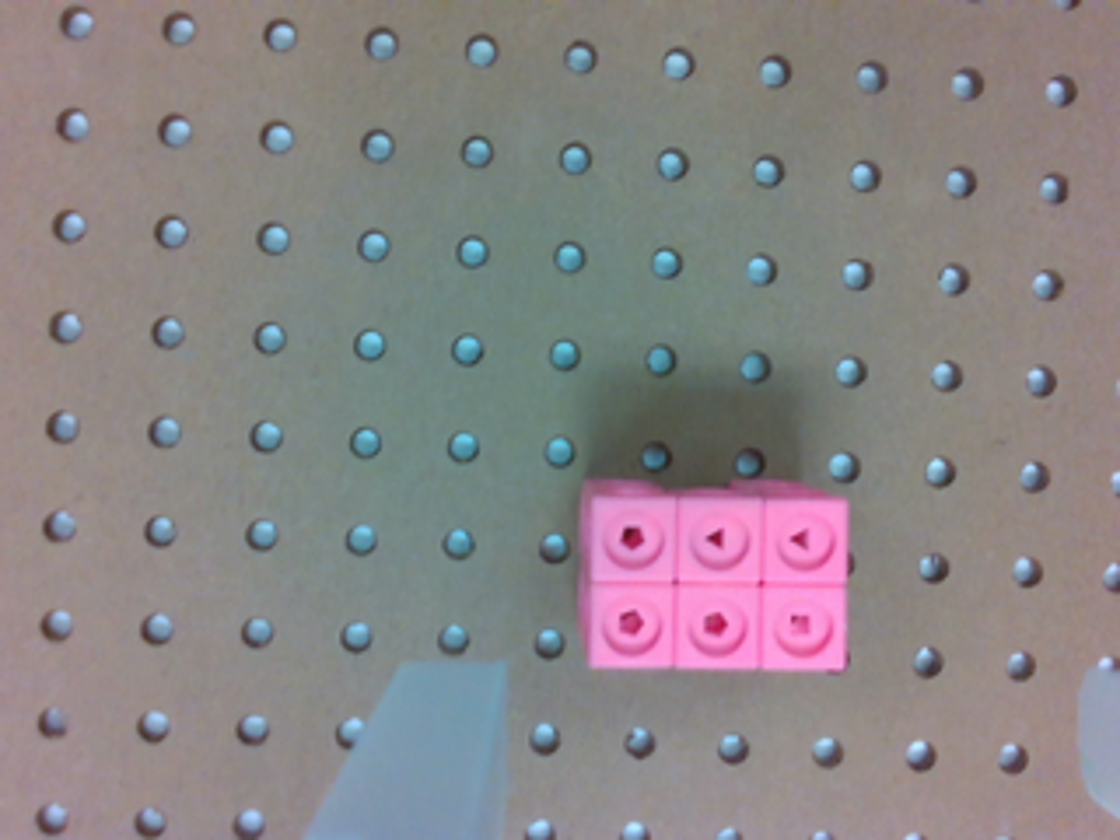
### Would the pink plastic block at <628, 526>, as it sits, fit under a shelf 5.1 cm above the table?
yes

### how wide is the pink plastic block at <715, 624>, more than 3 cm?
no

